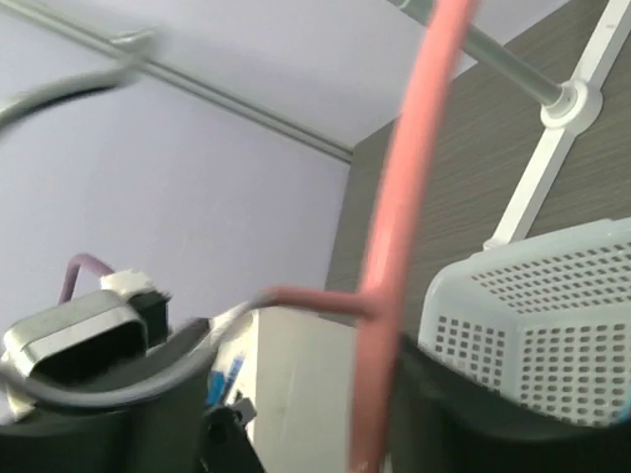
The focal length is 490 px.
- lateral correction for the white basket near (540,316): right
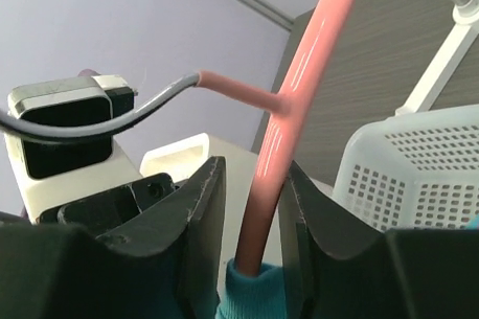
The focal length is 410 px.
- lateral correction for the white basket near (424,169): right
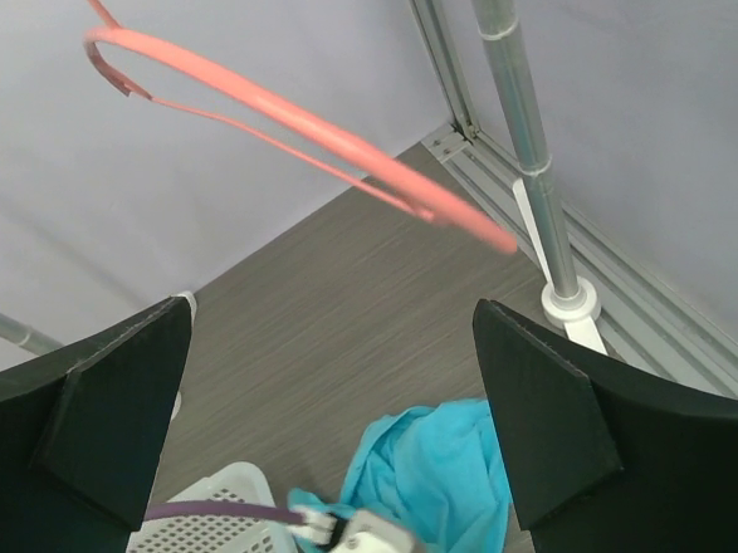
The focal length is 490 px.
- lateral correction for the white basket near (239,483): left
